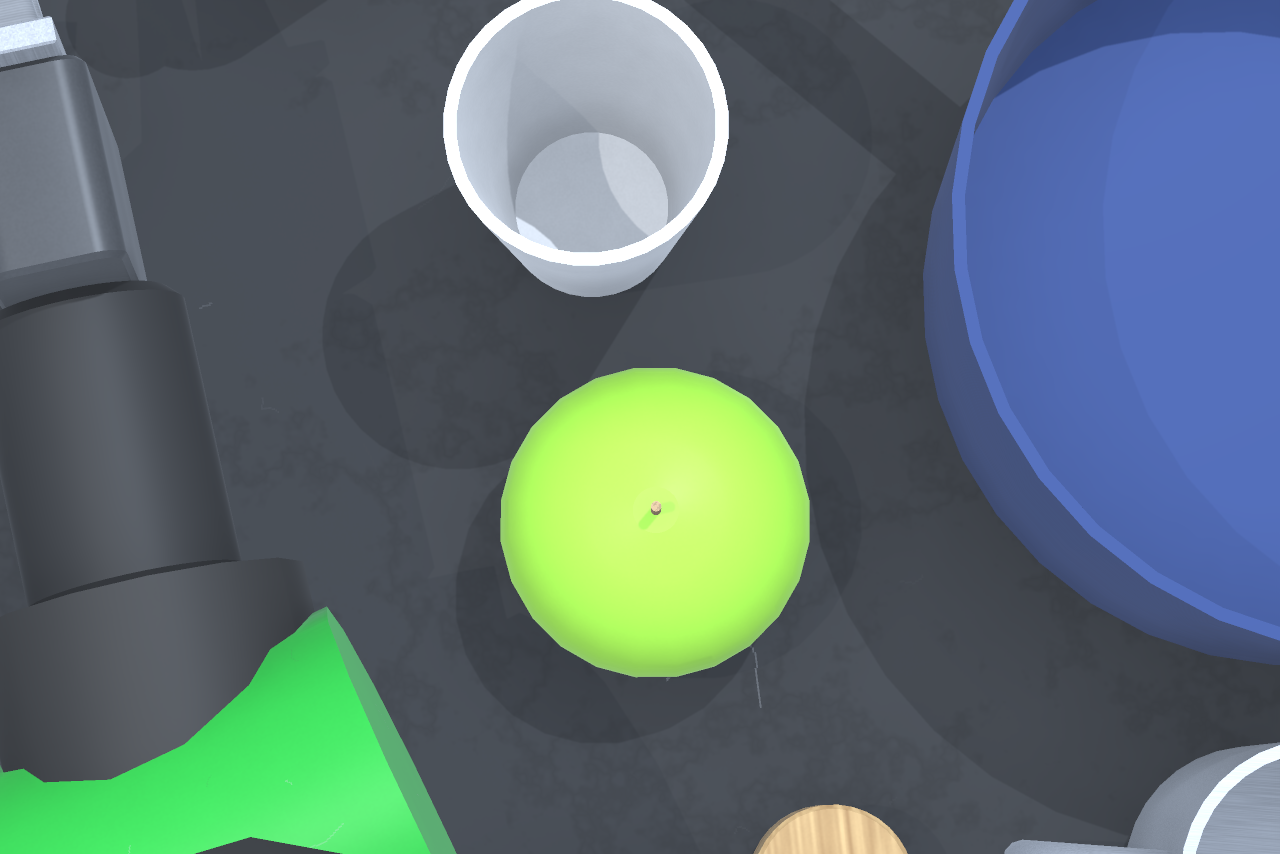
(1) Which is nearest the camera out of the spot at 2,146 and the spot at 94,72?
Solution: spot at 2,146
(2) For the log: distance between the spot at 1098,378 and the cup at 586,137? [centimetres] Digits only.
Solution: 14.9
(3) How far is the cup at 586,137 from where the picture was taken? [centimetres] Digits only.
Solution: 90.4
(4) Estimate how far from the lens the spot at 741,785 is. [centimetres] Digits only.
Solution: 88.9
